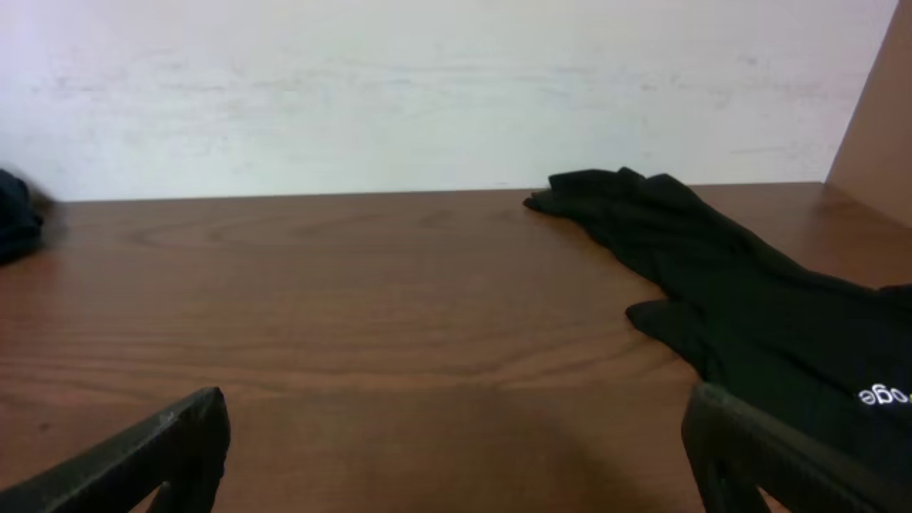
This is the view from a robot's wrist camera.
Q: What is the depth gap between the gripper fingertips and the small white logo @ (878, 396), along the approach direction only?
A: About 167 millimetres.
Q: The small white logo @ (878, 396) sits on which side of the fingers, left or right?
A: Right.
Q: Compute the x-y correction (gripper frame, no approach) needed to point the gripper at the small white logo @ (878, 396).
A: Right by 281 millimetres, down by 141 millimetres.
